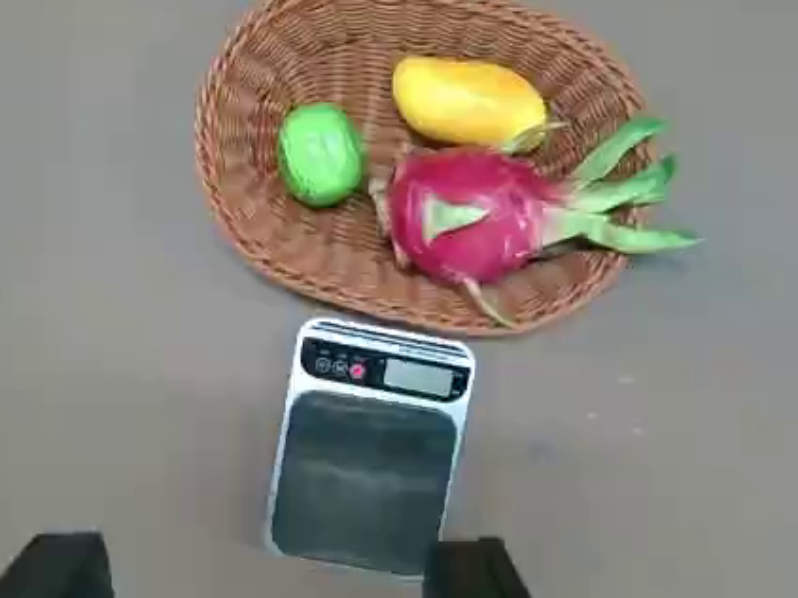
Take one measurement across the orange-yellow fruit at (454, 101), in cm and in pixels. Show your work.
Real span ≈ 11.6 cm
Endpoints: (392, 96), (548, 109)
Span in the image = √((548 − 392)² + (109 − 96)²) = 157 px
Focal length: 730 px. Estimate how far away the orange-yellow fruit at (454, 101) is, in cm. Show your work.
Depth = focal length × real span / span in the image = 730 × 11.6 / 157 = 53.9 cm
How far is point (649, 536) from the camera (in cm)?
62.4
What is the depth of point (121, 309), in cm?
62.3
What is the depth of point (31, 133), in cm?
61.4
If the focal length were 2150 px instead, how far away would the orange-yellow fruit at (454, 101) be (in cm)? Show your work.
Depth = focal length × real span / span in the image = 2150 × 11.6 / 157 = 158.9 cm
